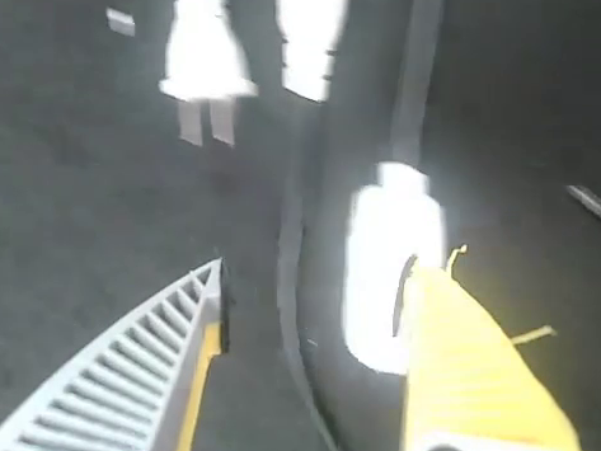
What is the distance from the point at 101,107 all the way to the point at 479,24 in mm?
128

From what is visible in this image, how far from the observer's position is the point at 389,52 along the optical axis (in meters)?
0.183

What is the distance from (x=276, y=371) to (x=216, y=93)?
0.099 m

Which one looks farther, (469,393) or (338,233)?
(338,233)

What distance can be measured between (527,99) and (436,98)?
0.090 feet

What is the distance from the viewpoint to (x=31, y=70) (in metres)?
0.201

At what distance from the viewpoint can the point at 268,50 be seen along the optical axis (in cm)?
18.9

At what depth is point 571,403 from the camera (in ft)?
0.635

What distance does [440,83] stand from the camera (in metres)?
0.182

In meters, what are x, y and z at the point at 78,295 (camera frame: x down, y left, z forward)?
(0.026, 0.082, 0.212)

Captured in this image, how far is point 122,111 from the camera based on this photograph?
19.8 cm

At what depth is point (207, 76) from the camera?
193 millimetres

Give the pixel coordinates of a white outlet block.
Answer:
(380, 269)

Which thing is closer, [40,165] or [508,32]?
[508,32]

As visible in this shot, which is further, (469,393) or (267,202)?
(267,202)

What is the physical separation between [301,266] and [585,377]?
0.097m

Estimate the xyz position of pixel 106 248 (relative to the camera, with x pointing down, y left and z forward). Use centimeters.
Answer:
(0.8, 7.0, 20.7)

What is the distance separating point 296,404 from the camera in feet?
0.682
